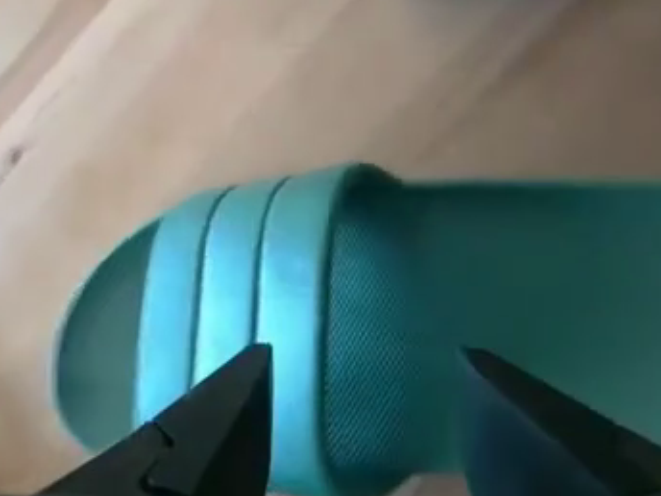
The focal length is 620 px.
Query: Estimate how far from the lens point (402, 110) is. Reply in plain English.
Result: It's about 23.7 cm away.
Query: How far off is point (371, 360) from whoever took this picture? Reply in plain English.
Result: Estimated at 17.6 cm.
Query: How far is point (502, 250) from me, looking through this camera? Reply in plain English.
Result: Somewhere near 18.5 cm.
Query: Point (37, 6): less than 20 cm from camera? Write 1 for yes and 0 for no.
Result: 0
Query: Please tell me the depth of point (496, 83) as seen from the camera. Reply in plain English.
Result: About 22.7 cm from the camera.
